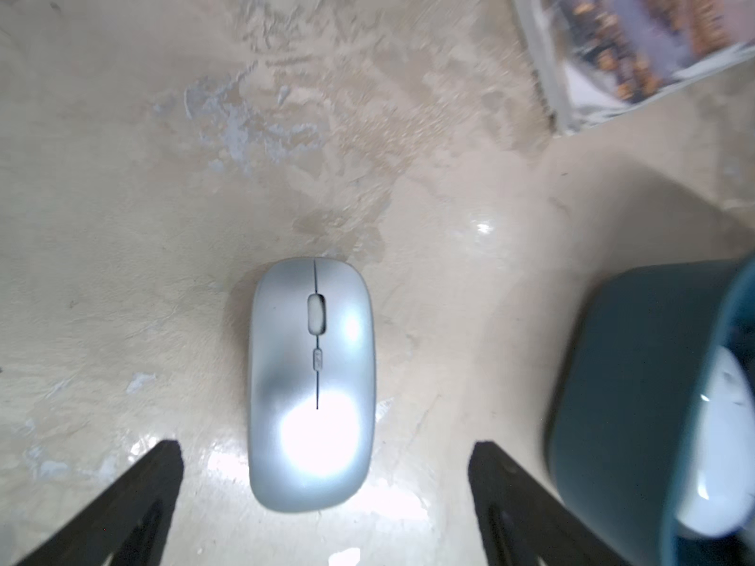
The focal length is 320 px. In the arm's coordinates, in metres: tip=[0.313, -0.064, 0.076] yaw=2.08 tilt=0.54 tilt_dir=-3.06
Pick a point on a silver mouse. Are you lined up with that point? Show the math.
Silver mouse: pixel (312, 384)
Spot straight below the gripper: (309, 409)
Error right in the picture ≈ 0.001 m
Error up in the picture ≈ 0.010 m
Picture right, in the arm's axes = (cos(yaw), sin(yaw)) = (cos(2.08), sin(2.08)) = (-0.487, 0.873)
Picture up, in the arm's axes = (-sin(yaw), cos(yaw)) = (-0.873, -0.487)
Move = error right * picture right + error up * picture up = 0.001 * (-0.487, 0.873) + 0.010 * (-0.873, -0.487) = (-0.009, -0.004) m
New position = tip + move = (0.313, -0.064) + (-0.009, -0.004) = (0.304, -0.068) m
Distance to move = sqrt((-0.009)^2 + (-0.004)^2) = 0.010 m
Lined up (within 0.02 m)? 0.010 < 0.02, so yes
